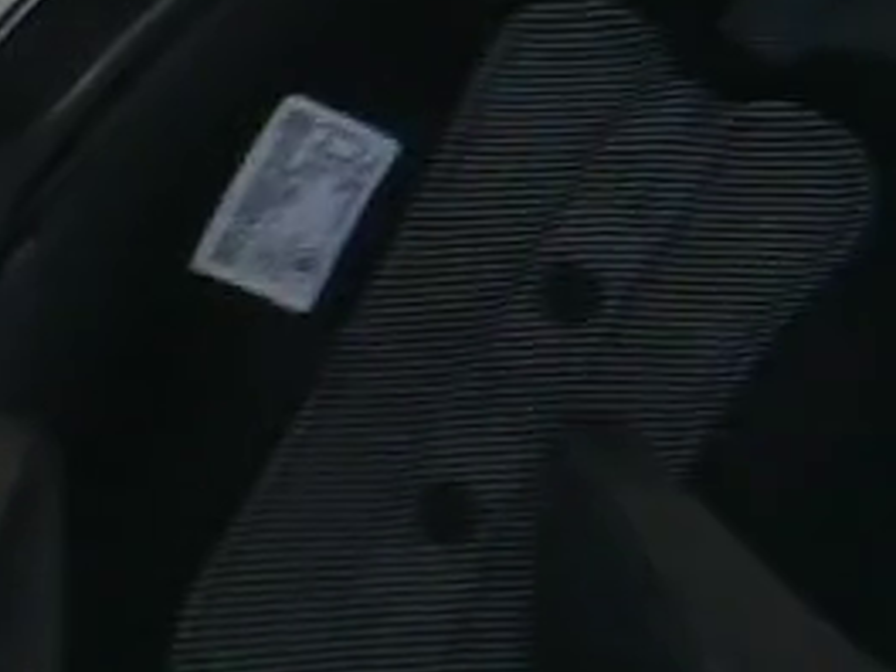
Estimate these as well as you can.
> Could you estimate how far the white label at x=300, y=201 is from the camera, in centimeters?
Somewhere near 32 centimeters.
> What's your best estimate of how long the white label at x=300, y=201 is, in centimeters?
It's 4 centimeters long.
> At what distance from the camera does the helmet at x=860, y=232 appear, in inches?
That's 12 inches.
